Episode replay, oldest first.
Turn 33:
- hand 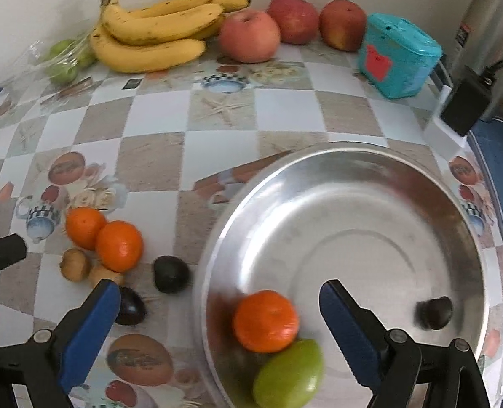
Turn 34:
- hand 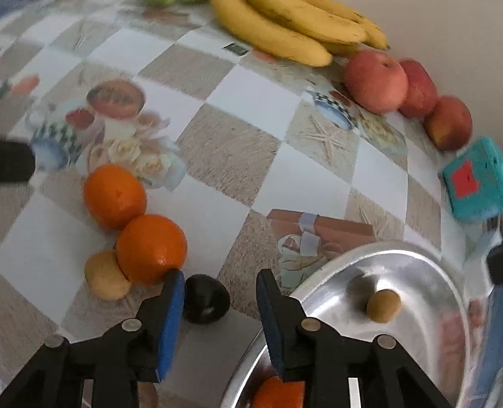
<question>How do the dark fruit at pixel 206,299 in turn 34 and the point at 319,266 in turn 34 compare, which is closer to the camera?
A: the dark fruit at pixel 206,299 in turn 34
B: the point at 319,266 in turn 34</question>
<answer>A</answer>
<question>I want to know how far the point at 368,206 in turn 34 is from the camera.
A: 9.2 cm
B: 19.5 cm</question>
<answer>B</answer>
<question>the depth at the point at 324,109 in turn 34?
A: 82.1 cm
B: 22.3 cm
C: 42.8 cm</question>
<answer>B</answer>
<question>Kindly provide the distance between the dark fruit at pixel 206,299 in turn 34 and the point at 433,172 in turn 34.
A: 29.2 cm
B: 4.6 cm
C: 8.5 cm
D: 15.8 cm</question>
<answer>A</answer>
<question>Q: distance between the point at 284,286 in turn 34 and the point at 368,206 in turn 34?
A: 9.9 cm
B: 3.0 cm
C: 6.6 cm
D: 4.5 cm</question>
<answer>A</answer>
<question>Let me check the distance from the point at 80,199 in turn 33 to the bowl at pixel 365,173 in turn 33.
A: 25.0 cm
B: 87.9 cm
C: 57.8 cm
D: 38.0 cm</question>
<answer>A</answer>
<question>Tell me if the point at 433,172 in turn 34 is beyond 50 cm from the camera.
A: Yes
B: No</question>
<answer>B</answer>
